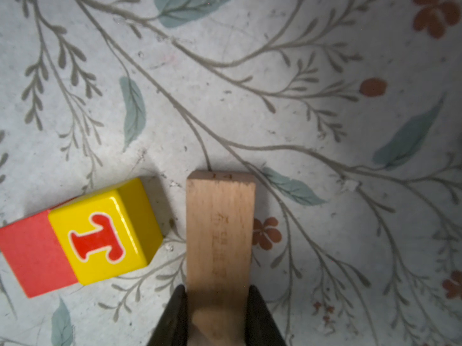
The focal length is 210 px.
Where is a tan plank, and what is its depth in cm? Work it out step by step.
Location: (219, 192)
Edges: (187, 265), (249, 268)
Size in the image = sqrt((249 - 187)^2 + (268 - 265)^2) = 62 px
True size: about 2.4 cm
Depth = focal length * true size / size in the image = 210 * 2.4 / 62 = 8.1 cm
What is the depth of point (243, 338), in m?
0.086
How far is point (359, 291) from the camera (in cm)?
9.7
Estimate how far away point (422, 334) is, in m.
0.099
